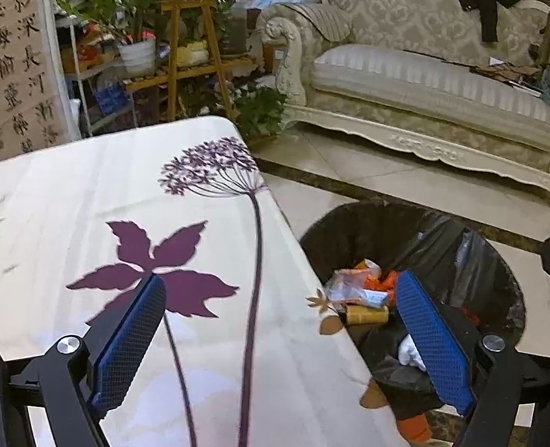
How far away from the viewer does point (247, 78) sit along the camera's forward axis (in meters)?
2.452

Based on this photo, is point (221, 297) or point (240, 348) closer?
point (240, 348)

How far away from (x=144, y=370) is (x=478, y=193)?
5.222 ft

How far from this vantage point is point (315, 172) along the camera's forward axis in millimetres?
1475

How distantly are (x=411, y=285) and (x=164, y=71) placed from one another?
1275 mm

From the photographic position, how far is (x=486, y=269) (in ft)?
1.153

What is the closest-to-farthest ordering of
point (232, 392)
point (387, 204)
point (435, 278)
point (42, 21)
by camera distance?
1. point (232, 392)
2. point (435, 278)
3. point (387, 204)
4. point (42, 21)

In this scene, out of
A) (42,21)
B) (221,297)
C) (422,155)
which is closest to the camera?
(221,297)

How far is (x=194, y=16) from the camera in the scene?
106.3 centimetres

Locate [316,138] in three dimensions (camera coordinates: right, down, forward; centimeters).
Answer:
(22.2, -45.7, 171.5)

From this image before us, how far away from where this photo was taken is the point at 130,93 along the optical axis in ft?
4.447

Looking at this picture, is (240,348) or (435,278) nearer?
(240,348)

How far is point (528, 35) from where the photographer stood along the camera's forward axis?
1.260 m

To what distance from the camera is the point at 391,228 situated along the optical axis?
0.440 m

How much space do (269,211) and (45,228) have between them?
0.230 meters

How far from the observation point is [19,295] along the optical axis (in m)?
0.211

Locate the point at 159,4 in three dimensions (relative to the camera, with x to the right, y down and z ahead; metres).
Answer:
(-0.478, -0.871, 1.046)

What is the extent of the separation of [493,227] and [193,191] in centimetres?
132.5

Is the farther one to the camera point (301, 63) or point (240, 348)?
point (301, 63)

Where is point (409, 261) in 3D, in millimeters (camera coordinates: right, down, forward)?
(186, 56, 427)

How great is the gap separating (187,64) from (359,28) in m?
1.216

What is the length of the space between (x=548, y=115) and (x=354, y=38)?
1251 millimetres

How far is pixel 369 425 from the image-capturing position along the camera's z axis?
0.507 feet
